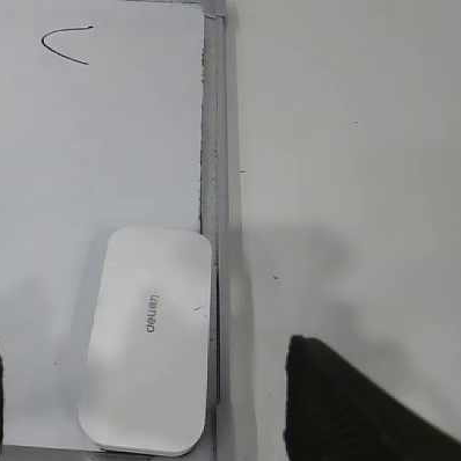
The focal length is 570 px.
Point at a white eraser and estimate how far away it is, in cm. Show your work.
Pixel: (143, 404)
Endpoints: (91, 335), (208, 346)
Span in the image = sqrt((208 - 91)^2 + (346 - 335)^2) = 118 px
Physical span: about 6.1 cm
Depth = focal length * physical span / span in the image = 570 * 6.1 / 118 = 29.5 cm
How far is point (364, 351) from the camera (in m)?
0.34
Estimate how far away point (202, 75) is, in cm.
46.6
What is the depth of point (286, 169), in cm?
41.8
